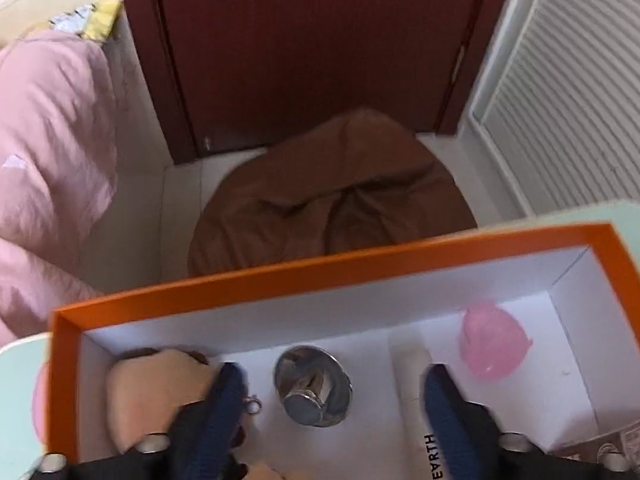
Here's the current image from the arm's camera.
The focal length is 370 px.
Query: Suppose the plush toy gets packed so it sits right over the steel cup. In the photo, does the plush toy move left or right?
Result: right
Query: To shift a digital zoom from framing the plush toy to framing the steel cup, which horizontal direction must the view pan in the image, left or right?
Result: right
